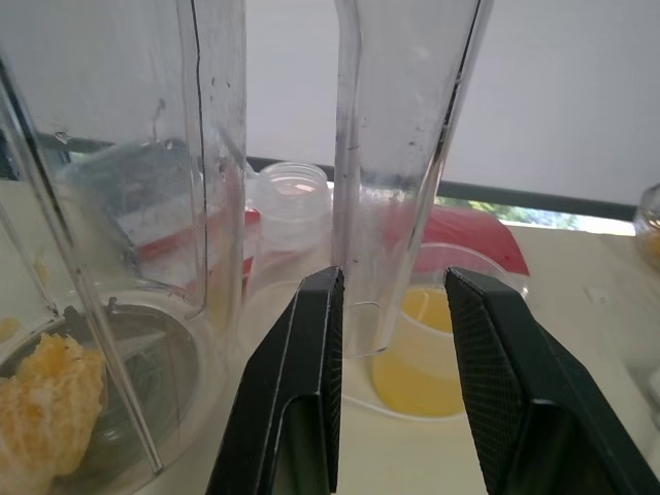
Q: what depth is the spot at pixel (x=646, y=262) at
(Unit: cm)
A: 45.6 centimetres
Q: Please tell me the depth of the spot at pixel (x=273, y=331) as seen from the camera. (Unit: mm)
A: 71 millimetres
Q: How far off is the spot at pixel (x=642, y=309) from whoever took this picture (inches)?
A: 15.9 inches
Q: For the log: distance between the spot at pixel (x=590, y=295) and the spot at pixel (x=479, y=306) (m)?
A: 0.421 metres
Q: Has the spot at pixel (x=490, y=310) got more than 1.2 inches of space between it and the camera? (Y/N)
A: Y
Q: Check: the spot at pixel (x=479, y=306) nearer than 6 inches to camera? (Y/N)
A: Y
